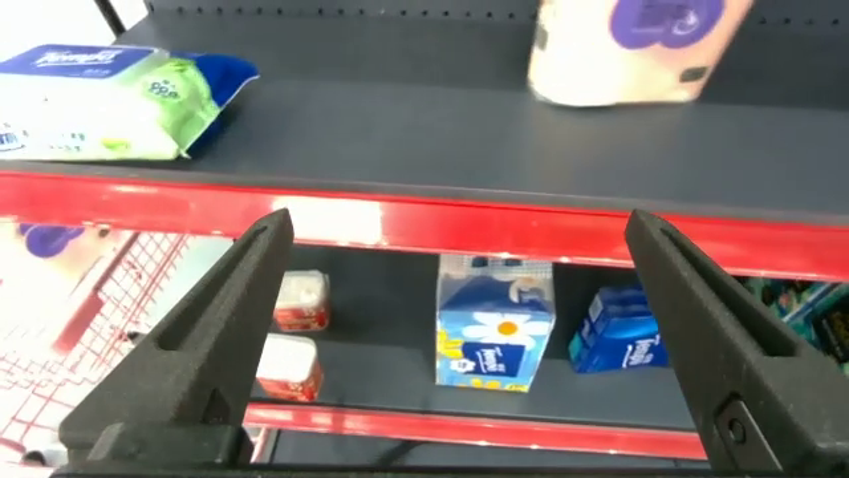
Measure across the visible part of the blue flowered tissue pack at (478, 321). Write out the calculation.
Physical span ≈ 13.2 cm
Edge pixels: (436, 319), (550, 327)
Apparent span = √((550 - 436)² + (327 - 319)²) = 114 px
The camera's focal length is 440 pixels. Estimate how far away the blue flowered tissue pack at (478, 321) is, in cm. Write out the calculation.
Distance = focal length · physical span / apparent span = 440 · 13.2 / 114 = 50.9 cm
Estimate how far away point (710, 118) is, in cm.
36.9
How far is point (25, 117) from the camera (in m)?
0.29
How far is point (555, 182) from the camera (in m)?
0.31
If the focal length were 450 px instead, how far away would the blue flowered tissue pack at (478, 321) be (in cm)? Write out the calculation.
Distance = focal length · physical span / apparent span = 450 · 13.2 / 114 = 52.1 cm
